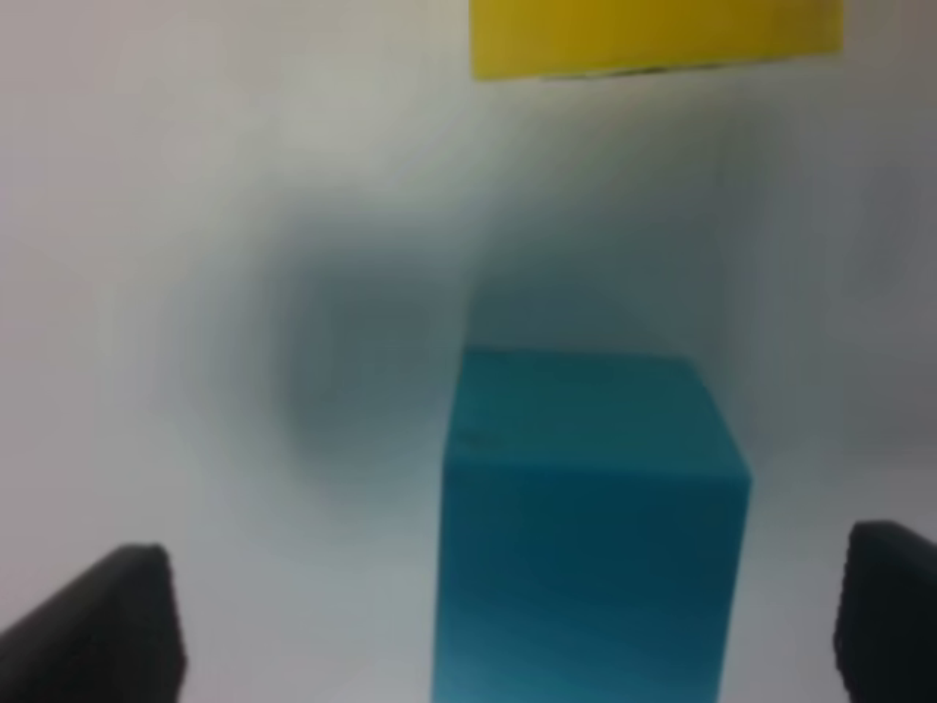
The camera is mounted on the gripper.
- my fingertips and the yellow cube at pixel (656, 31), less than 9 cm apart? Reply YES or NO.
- YES
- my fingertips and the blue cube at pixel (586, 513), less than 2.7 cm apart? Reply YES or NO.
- YES
